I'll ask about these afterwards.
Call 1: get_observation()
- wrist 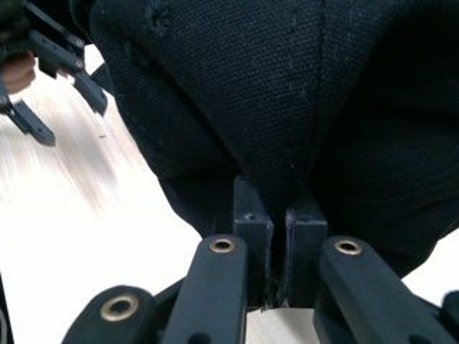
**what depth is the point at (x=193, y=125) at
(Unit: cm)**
8.4 centimeters.

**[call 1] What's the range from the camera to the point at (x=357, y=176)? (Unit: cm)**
8.9 centimeters.

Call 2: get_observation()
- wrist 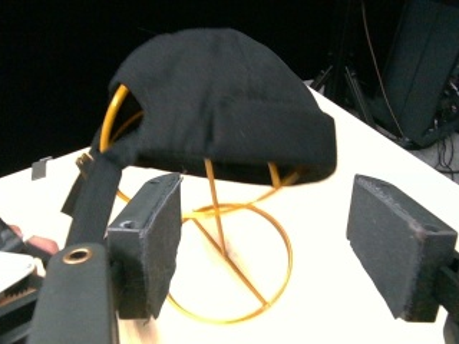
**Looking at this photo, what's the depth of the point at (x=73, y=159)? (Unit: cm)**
52.0 centimeters.

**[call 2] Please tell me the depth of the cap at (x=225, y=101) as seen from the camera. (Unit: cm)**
16.4 centimeters.

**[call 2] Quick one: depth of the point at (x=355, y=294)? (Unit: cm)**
32.4 centimeters.

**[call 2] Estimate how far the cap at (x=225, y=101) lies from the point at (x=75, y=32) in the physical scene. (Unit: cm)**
95.4 centimeters.

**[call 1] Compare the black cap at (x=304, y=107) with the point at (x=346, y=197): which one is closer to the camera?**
The black cap at (x=304, y=107).

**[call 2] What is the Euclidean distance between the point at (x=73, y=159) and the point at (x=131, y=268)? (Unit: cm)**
50.8 centimeters.

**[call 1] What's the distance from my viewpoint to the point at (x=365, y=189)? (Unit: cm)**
8.9 centimeters.

